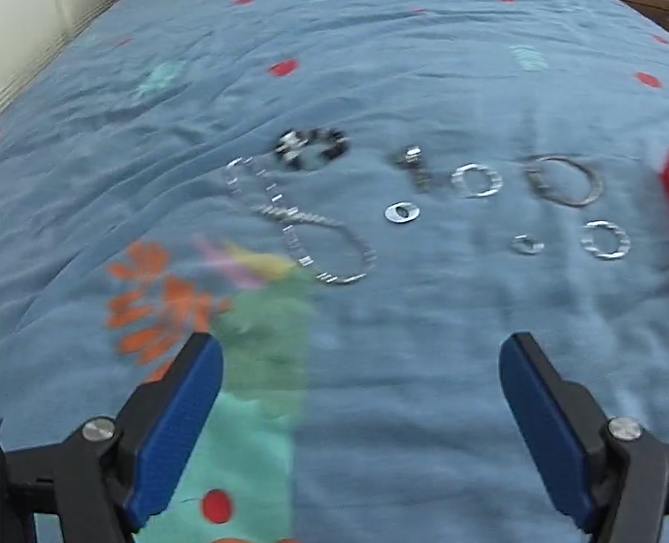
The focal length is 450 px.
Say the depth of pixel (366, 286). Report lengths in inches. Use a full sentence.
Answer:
From the viewpoint of this photo, pixel (366, 286) is 12.7 in away.
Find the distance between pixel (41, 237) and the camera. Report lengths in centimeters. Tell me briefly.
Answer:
The z-distance from the camera to pixel (41, 237) is 38.5 cm.
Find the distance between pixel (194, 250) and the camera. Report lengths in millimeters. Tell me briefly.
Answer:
The depth of pixel (194, 250) is 352 mm.
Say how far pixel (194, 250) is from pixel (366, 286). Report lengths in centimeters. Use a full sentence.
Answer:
Pixel (366, 286) lies at a distance from pixel (194, 250) of about 14.1 cm.
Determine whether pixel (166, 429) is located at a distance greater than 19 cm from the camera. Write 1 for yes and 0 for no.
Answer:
0
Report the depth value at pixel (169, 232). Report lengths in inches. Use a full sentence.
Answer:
Seen from the camera, pixel (169, 232) lies at a depth of 14.4 in.
